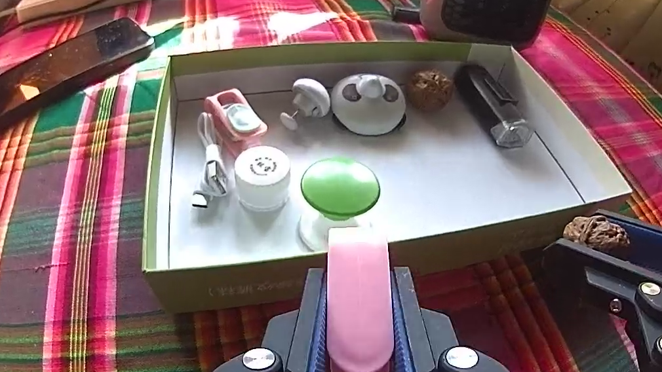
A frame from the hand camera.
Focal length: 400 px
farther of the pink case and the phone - The phone
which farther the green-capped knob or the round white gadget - The round white gadget
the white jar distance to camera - 18.2 centimeters
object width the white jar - 2.6 centimeters
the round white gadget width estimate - 4.5 centimeters
